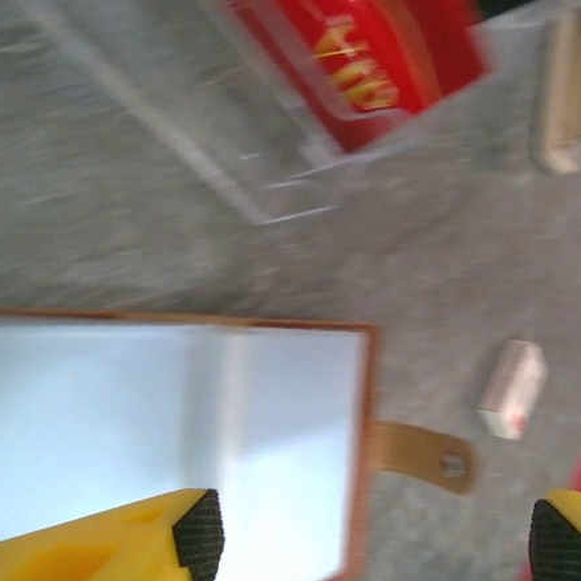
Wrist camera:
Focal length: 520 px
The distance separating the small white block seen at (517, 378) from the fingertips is 9.5 in.
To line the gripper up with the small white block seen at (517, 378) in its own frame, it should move 3.4 in to the right and 3.9 in down.
